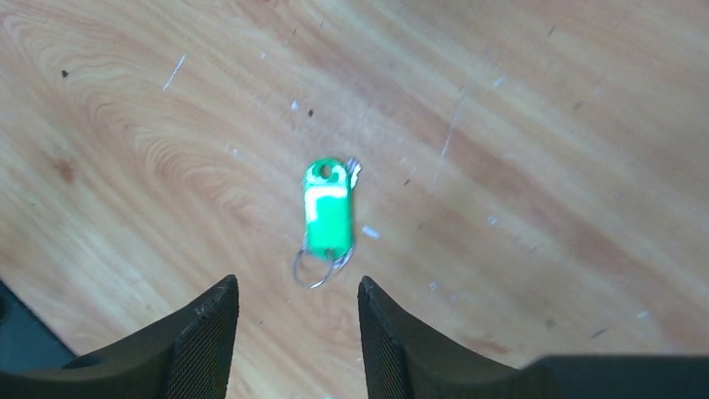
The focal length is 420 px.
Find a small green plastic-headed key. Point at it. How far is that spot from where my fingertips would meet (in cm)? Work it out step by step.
Where the fingertips would meet: at (297, 285), depth ≈ 14.9 cm
Small green plastic-headed key: at (328, 199), depth ≈ 20.0 cm
Ahead = object depth − fingertip depth = 20.0 − 14.9 = 5.1 cm
Right of the fingertips ≈ 1.3 cm
Down from the fingertips ≈ -3.4 cm
Total distance = √(ahead² + right² + down²) = √(5.1² + 1.3² + (-3.4)²) = 6.3 cm
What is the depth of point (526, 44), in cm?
16.2
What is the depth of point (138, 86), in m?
0.23
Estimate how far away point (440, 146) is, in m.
0.18
